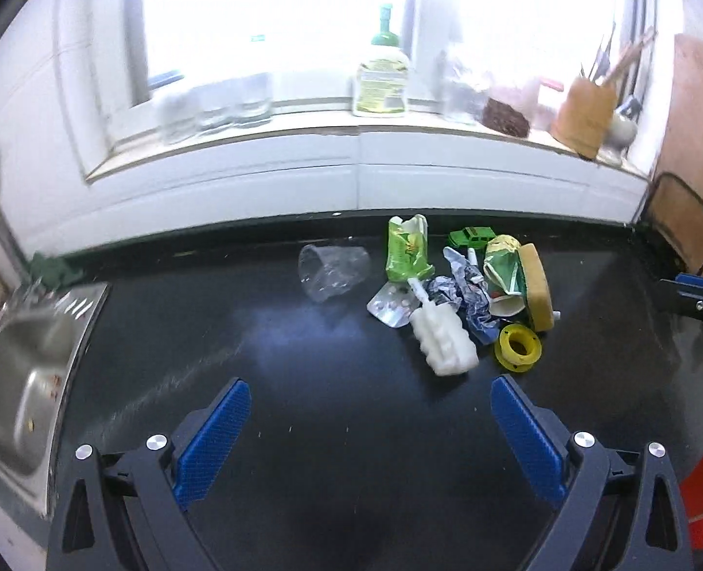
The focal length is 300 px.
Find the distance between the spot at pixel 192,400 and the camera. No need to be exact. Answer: 27cm
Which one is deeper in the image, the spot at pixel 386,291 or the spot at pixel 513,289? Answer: the spot at pixel 386,291
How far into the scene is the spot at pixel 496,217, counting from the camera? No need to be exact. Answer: 45cm
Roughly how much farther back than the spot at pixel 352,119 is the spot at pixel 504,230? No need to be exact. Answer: 10cm
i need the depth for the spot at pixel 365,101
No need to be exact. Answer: 36cm
